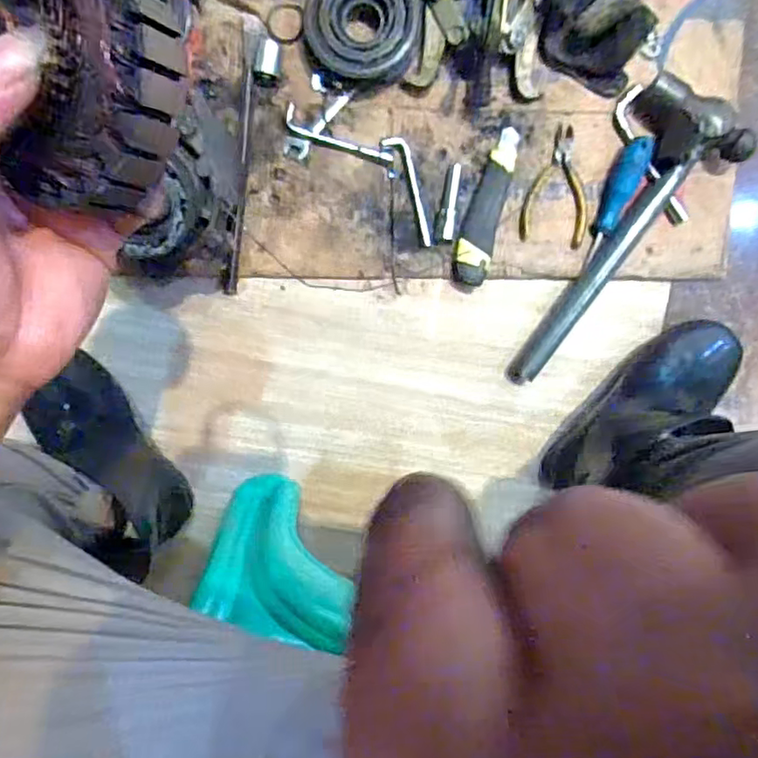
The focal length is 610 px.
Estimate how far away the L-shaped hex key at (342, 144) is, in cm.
62.6
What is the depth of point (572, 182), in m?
0.626
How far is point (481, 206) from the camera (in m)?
0.614
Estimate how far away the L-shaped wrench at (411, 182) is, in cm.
62.8
